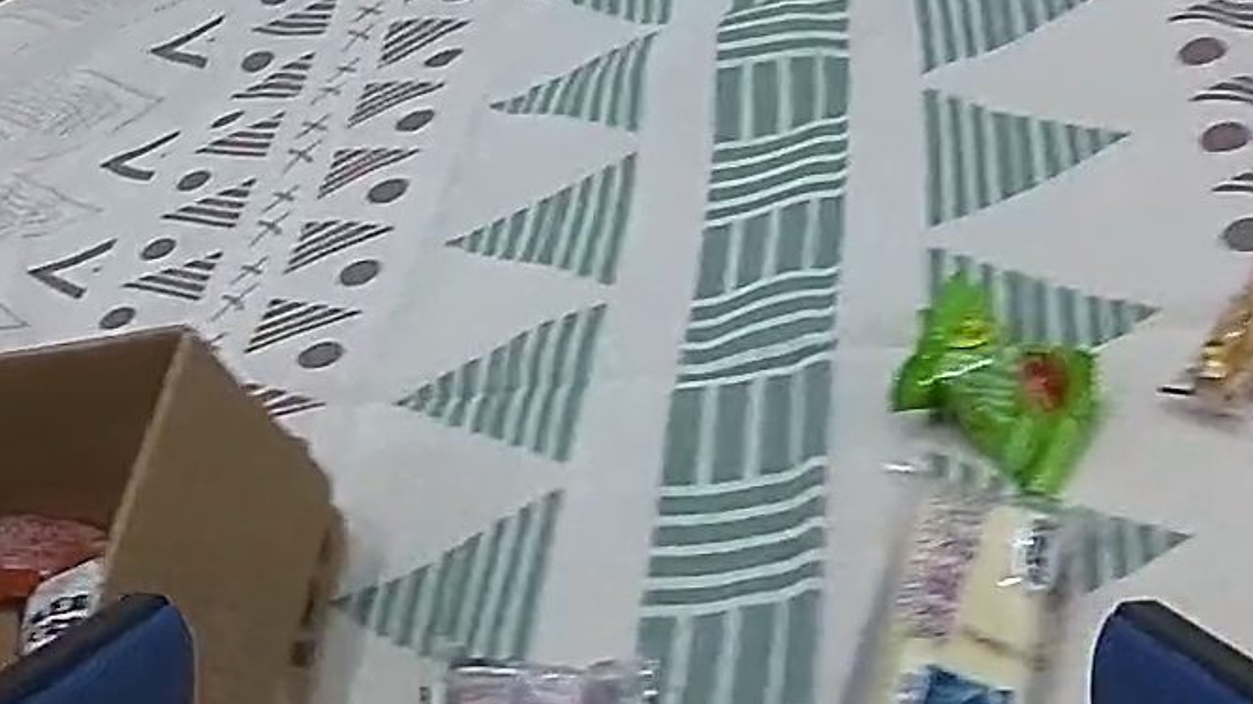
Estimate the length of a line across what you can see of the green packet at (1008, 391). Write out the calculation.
Physical span ~ 5.8 cm
Edge pixels: (919, 337), (1089, 440)
Span in pixels = sqrt((1089 - 919)**2 + (440 - 337)**2) = 199 px
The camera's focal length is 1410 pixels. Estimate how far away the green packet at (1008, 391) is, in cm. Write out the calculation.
Distance from the camera = focal length * physical span / span in pixels = 1410 * 5.8 / 199 = 41.1 cm
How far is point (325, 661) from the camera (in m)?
0.41
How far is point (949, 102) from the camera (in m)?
0.51
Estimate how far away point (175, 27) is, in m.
0.74
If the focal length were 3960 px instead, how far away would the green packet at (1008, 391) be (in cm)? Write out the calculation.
Distance from the camera = focal length * physical span / span in pixels = 3960 * 5.8 / 199 = 115.4 cm
